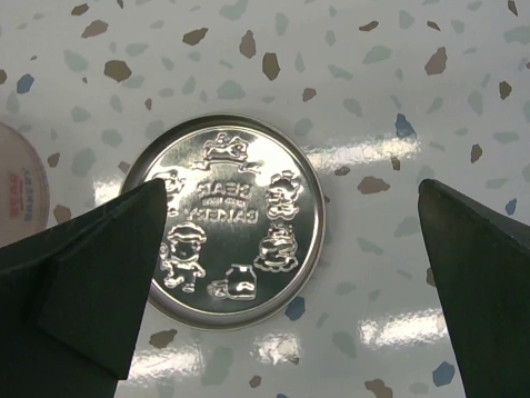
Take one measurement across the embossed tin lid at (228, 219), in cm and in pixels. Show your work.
Actual size ≈ 13.9 cm
Edges: (203, 117), (255, 322)
Size in the image = √((255 - 203)² + (322 - 117)²) = 211 px
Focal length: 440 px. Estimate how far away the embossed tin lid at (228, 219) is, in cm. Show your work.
Depth = focal length · actual size / size in the image = 440 · 13.9 / 211 = 29.0 cm
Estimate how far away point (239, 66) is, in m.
0.31
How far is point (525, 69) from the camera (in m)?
0.30
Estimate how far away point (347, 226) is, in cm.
28.9
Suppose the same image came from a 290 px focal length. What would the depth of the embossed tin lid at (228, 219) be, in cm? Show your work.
Depth = focal length · actual size / size in the image = 290 · 13.9 / 211 = 19.1 cm
